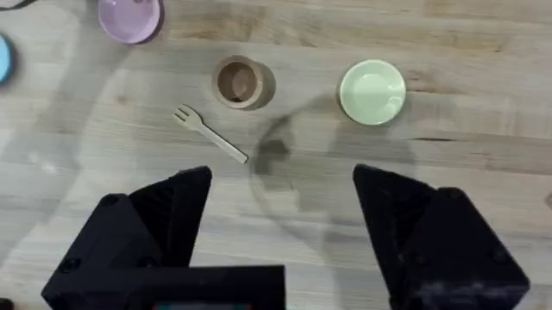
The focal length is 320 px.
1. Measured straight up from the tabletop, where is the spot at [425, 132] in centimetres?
Its height is 0.0 cm.
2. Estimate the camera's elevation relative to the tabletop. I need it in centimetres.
The camera is at 41.0 cm.
